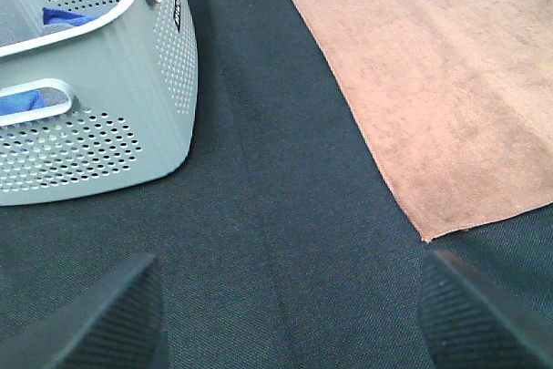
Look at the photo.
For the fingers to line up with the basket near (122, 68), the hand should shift 0.118 m left.
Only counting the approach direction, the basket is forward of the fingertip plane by 0.232 m.
